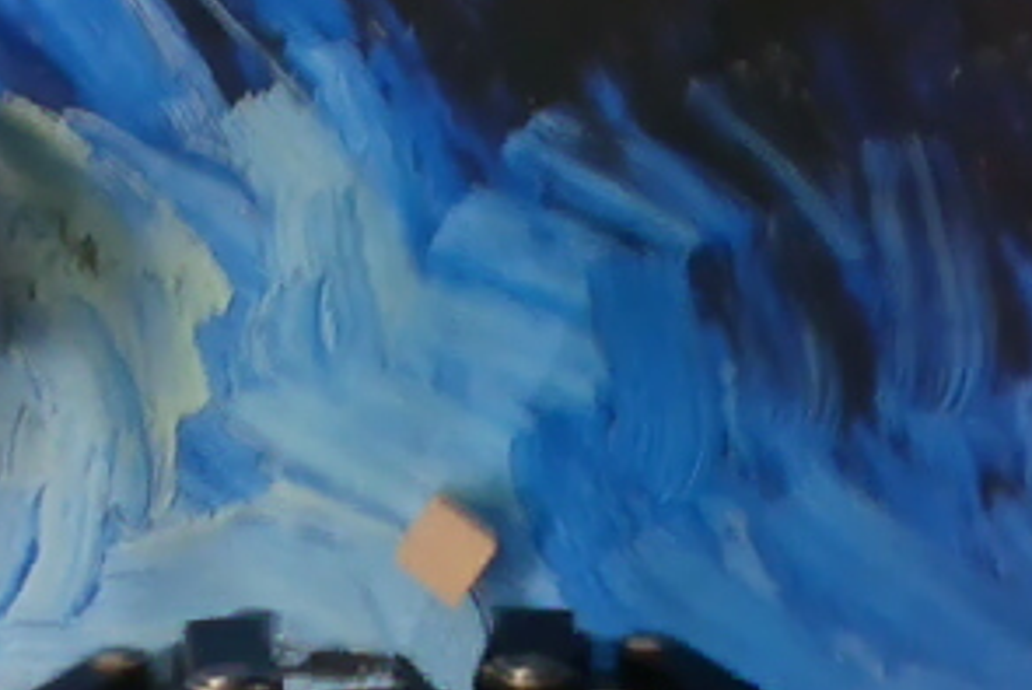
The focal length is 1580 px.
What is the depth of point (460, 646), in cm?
40.9
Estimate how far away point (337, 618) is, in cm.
40.9
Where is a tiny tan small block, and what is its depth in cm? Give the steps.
Pixel: (446, 551)
Endpoints: (420, 584), (473, 518)
Span in the image = √((473 - 420)² + (584 - 518)²) = 85 px
True span ≈ 2.1 cm
Distance from the camera = focal length × true span / span in the image = 1580 × 2.1 / 85 = 39.0 cm
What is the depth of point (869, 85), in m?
0.41
